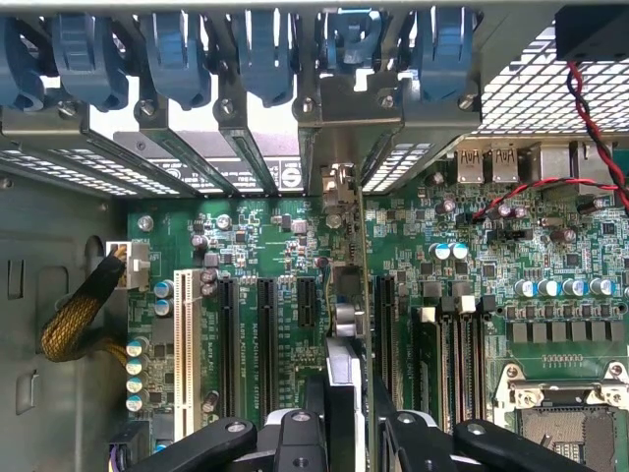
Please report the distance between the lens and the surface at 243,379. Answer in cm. 20.3
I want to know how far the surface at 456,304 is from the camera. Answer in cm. 19.4
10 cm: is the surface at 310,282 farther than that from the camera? yes
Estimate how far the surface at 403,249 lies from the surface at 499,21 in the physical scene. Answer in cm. 13.2
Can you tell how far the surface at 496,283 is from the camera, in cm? 20.7
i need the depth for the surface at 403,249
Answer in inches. 8.2
